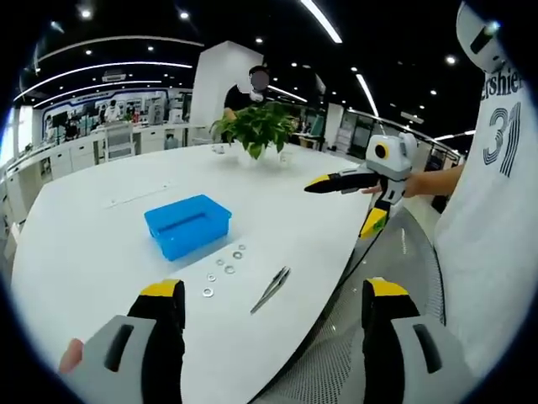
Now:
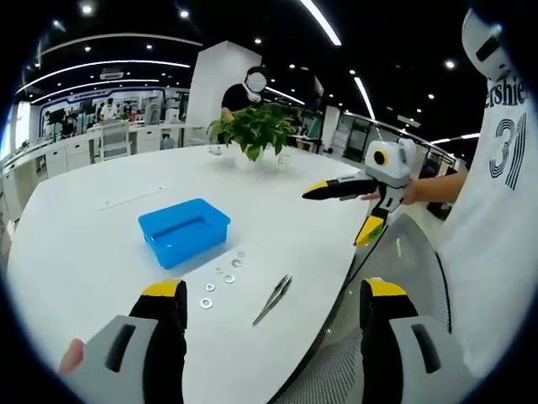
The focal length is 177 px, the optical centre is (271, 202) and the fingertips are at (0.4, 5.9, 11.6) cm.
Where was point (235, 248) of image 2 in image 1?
[236, 242]
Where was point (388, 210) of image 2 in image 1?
[391, 203]
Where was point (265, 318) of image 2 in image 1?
[263, 307]
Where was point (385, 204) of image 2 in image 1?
[387, 196]
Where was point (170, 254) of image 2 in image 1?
[174, 247]
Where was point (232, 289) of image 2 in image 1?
[232, 280]
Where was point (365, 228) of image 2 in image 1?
[369, 220]
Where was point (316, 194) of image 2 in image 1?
[318, 187]
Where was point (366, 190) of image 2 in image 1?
[368, 184]
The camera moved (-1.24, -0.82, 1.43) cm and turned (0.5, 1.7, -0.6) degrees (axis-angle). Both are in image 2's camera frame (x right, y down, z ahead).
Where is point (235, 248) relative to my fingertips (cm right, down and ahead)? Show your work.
In image 1: (236, 242)
Lens distortion: small
With the camera's turn undone = (236, 242) rotated by (-0.5, -1.7, 0.6) degrees = (230, 243)
Shift in x = 230 − 235 = -5 px, too small to triangulate
Depth ≈ 35.9 cm
Right of the camera ≈ -7.5 cm
Down from the camera ≈ 9.6 cm
From the fingertips = (right, down, depth) − fingertips = (-7.5, 9.6, 35.9) − (0.4, 5.9, 11.6) = (-7.9, 3.7, 24.3) cm
If I closed now, would that point be between the fingertips? no
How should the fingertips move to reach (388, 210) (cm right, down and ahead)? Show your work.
In image 1: (391, 203)
Lens distortion: too large to triangulate
Depth ≈ 23.6 cm
Right of the camera ≈ 18.6 cm
Down from the camera ≈ 1.3 cm
From the fingertips = (right, down, depth) − fingertips = (18.6, 1.3, 23.6) − (0.4, 5.9, 11.6) = (18.2, -4.6, 12.0) cm
If I closed now, would that point be between the fingertips? no
